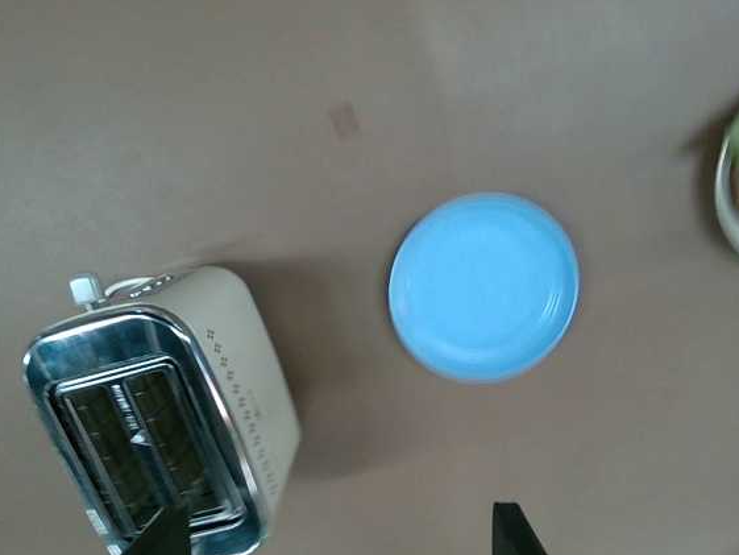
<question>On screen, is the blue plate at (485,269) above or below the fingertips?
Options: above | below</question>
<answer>above</answer>
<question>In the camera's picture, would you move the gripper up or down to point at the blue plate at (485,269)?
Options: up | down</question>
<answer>up</answer>
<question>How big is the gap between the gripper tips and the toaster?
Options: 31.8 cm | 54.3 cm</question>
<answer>31.8 cm</answer>
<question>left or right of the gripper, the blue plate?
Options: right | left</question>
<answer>right</answer>
